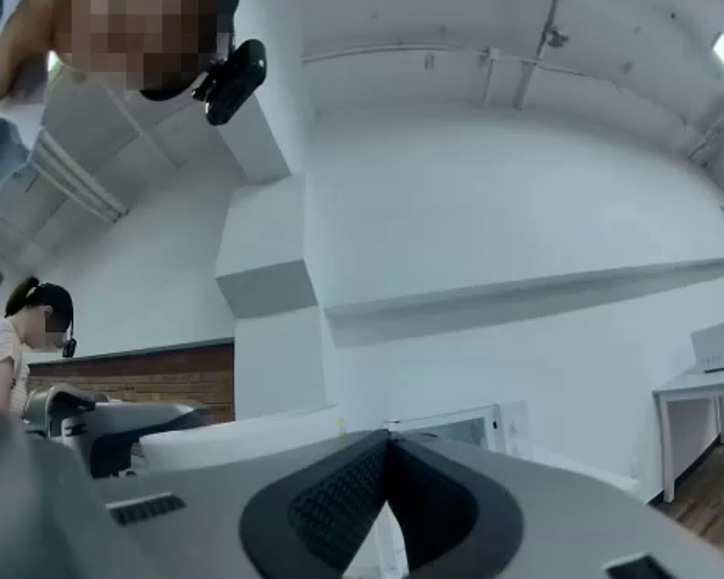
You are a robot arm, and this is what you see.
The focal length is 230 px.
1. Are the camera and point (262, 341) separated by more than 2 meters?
No.
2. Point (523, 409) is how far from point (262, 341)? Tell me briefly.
Straight-line distance, point (262, 341) to point (523, 409): 0.999 meters.
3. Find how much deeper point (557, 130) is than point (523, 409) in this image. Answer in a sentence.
Along the viewing axis, point (557, 130) lies beyond point (523, 409) by 0.771 meters.
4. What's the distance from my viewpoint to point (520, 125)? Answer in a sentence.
From where the picture was taken, point (520, 125) is about 1.367 meters away.
